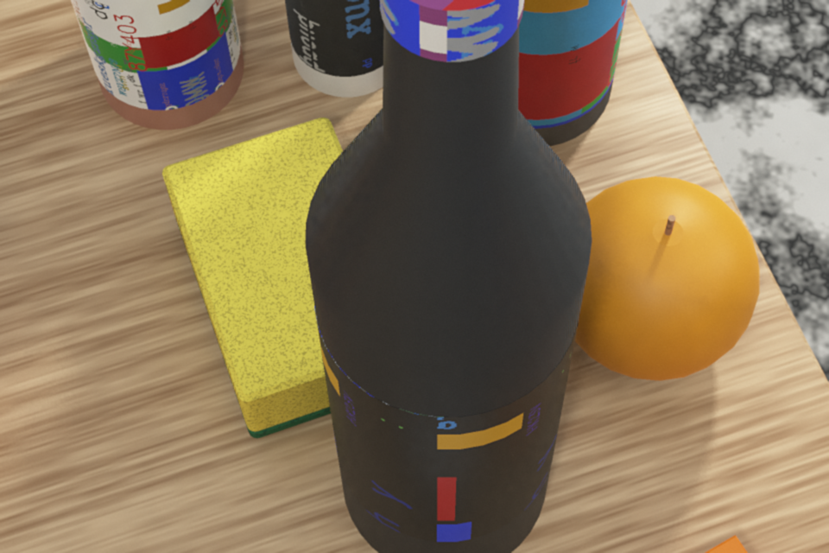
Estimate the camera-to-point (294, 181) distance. 590 millimeters
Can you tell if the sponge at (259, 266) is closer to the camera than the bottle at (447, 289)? Nope
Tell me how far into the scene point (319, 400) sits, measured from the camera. 572 millimeters
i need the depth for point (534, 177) 373 millimeters
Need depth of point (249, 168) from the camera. 593 millimeters
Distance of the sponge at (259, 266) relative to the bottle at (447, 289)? 207 millimeters
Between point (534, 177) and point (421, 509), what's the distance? 159 millimeters
